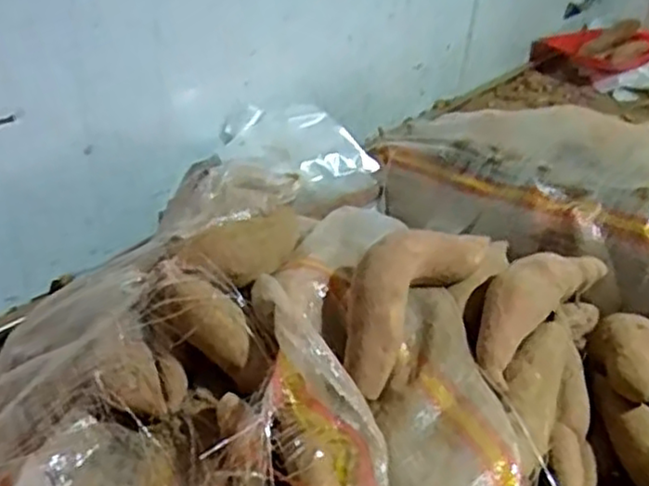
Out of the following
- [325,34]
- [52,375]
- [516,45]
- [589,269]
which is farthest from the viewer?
[516,45]

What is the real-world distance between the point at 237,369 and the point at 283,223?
0.161m

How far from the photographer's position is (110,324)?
0.533m

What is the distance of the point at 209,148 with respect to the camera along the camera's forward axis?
87.5 centimetres

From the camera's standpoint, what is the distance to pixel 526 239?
28.31 inches

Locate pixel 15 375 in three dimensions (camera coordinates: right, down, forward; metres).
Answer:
(-0.248, 0.106, 0.561)

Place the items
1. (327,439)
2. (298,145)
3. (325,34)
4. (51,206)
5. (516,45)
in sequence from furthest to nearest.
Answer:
(516,45) > (325,34) > (298,145) > (51,206) > (327,439)

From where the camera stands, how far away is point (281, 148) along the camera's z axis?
2.752 ft

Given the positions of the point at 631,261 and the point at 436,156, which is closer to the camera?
the point at 631,261

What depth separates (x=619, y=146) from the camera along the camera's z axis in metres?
0.779

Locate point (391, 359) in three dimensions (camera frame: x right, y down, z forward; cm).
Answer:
(4.9, 8.6, 52.6)

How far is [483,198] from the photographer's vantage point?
771mm

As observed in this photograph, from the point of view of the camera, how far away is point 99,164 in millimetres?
772

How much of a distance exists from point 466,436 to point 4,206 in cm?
51.9

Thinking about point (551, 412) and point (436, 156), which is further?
point (436, 156)

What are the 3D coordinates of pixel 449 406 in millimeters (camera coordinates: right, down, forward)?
(87, 114, 502)

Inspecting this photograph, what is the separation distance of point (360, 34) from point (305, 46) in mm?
114

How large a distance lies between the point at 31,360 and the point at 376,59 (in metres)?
0.734

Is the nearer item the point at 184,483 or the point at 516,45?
the point at 184,483

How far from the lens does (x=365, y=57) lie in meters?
1.086

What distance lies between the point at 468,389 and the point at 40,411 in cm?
31.2

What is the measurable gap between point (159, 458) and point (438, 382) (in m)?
0.214

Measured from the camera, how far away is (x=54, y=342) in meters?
0.567
